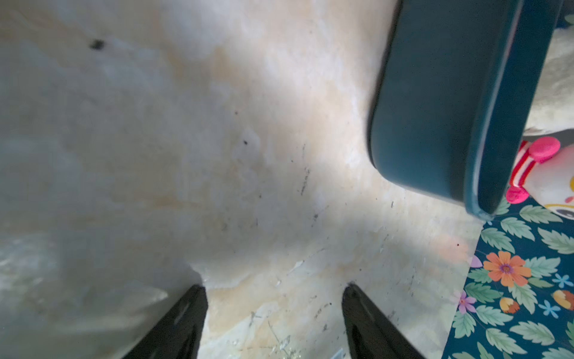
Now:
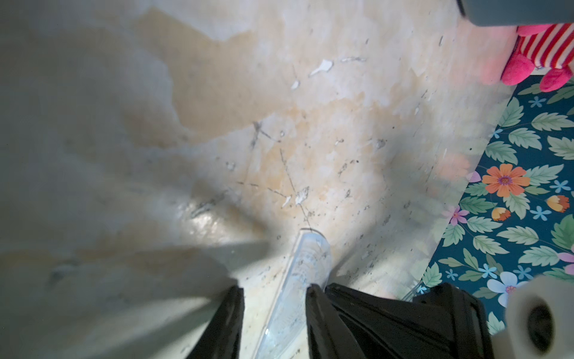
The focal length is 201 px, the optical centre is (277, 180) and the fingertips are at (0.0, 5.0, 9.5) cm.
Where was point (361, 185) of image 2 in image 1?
[337, 317]
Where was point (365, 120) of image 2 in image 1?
[333, 277]
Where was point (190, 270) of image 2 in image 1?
out of view
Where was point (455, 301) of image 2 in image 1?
out of view
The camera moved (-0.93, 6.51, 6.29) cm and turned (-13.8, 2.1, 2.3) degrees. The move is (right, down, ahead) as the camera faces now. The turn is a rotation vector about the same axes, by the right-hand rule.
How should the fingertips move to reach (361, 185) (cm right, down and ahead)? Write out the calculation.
In image 1: (337, 317)
Lens distortion: small, but non-square pixels can throw off triangulation
Depth by eye ≈ 14.4 cm
Right of the camera = (x - centre x) · depth / focal length = (361 - 277) · 14.4 / 201 = 6.0 cm
Down from the camera = (y - centre y) · depth / focal length = (185 - 180) · 14.4 / 201 = 0.4 cm
Offset = (right, down, depth) - fingertips = (6.0, 0.4, 14.4) - (0.0, 5.0, 9.5) = (6.0, -4.6, 4.9) cm
Between the fingers? no
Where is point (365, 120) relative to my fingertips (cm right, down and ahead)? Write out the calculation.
In image 1: (333, 277)
Lens distortion: small, but non-square pixels can throw off triangulation
Depth by eye ≈ 11.9 cm
Right of the camera ≈ 5.2 cm
Down from the camera ≈ -3.4 cm
Offset = (right, down, depth) - fingertips = (5.2, -3.4, 11.9) - (0.0, 5.0, 9.5) = (5.2, -8.4, 2.4) cm
Between the fingers? no
